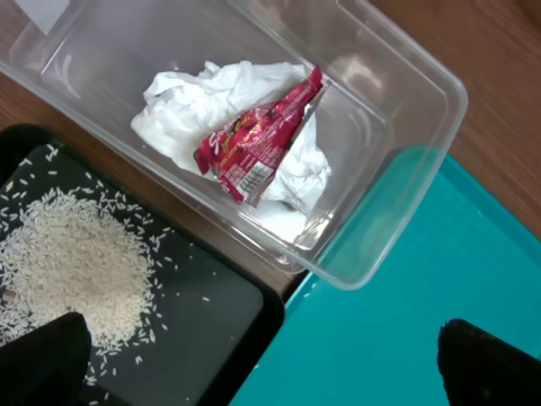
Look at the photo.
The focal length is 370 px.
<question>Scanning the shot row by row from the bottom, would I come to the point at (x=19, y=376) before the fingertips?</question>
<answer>Yes</answer>
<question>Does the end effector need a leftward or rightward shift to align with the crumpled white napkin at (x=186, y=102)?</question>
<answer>Left</answer>
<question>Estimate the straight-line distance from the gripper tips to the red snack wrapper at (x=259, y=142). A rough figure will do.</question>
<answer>23 centimeters</answer>
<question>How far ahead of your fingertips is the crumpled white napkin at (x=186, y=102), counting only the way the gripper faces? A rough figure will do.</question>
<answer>24 centimeters</answer>
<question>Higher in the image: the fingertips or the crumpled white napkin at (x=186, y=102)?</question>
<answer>The crumpled white napkin at (x=186, y=102)</answer>
